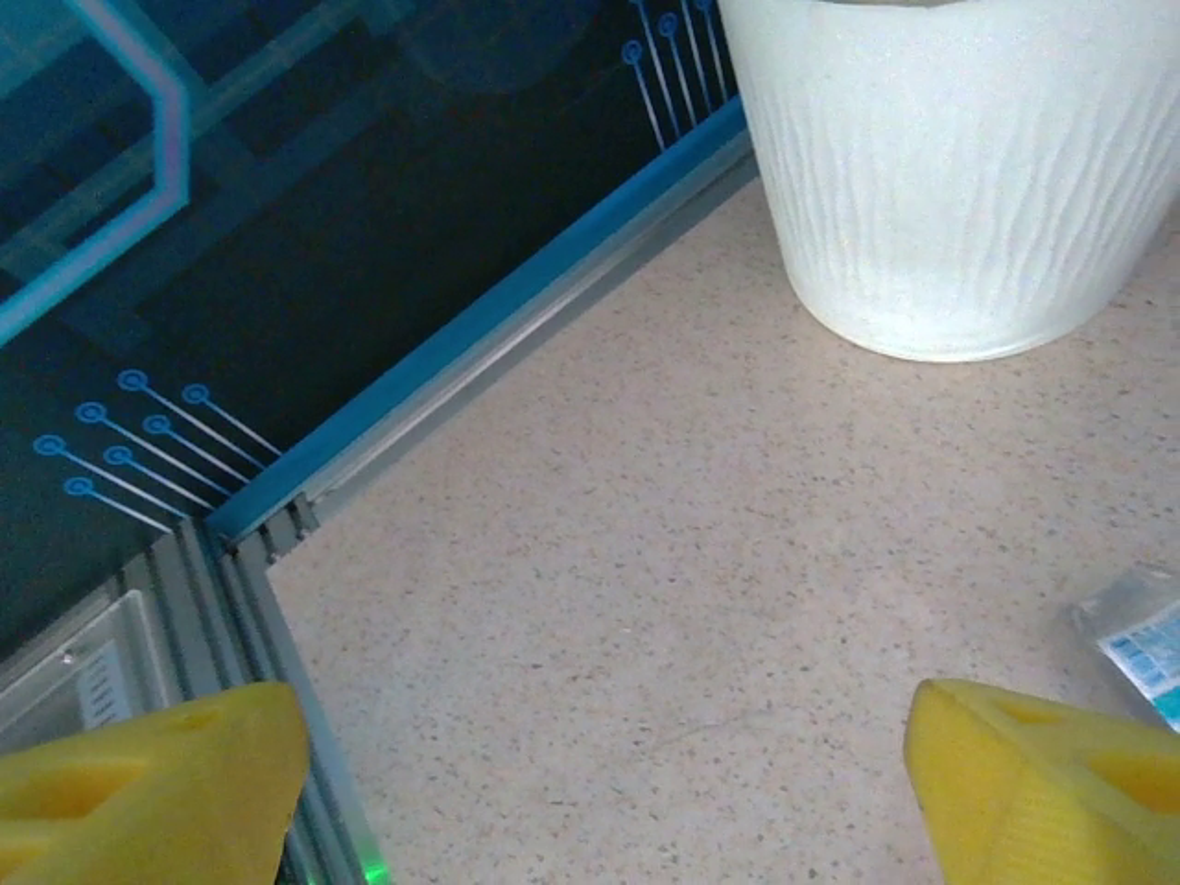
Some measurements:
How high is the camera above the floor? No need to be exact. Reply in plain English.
The camera is at 0.41 metres.
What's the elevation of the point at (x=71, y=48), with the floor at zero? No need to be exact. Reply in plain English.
It's 0.29 metres up.
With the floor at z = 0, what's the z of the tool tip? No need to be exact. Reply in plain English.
The drop is 0.32 metres.
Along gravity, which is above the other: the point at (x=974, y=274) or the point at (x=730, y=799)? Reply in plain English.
The point at (x=974, y=274) is higher.
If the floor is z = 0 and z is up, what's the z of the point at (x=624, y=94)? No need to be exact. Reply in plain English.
It's 0.07 metres up.
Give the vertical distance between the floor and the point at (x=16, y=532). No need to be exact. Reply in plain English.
Its height is 0.09 metres.
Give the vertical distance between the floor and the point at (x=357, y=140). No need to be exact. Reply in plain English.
It's 0.16 metres up.
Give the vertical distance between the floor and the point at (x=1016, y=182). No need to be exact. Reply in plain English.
Its height is 0.15 metres.
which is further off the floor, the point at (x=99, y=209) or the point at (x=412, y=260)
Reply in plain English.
It's the point at (x=99, y=209).
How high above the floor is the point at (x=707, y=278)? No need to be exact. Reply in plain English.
It's 0.00 metres up.
